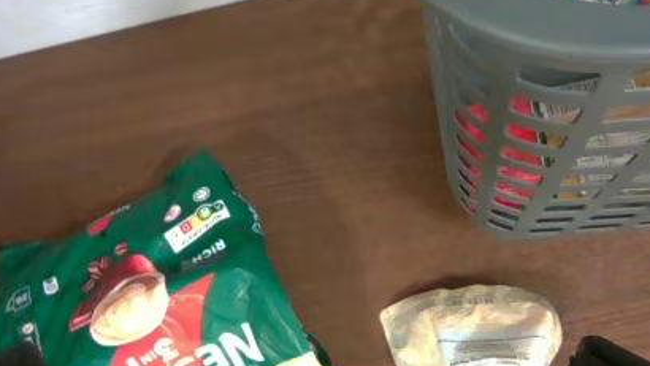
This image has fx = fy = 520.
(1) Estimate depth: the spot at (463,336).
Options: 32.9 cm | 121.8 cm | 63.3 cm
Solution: 32.9 cm
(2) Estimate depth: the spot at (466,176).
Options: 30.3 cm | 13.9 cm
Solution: 30.3 cm
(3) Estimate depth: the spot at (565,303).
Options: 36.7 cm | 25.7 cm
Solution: 36.7 cm
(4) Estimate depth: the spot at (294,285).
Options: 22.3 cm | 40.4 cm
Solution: 40.4 cm
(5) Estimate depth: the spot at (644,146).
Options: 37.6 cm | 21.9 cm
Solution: 21.9 cm
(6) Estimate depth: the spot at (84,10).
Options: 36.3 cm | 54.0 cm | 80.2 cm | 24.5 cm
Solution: 54.0 cm
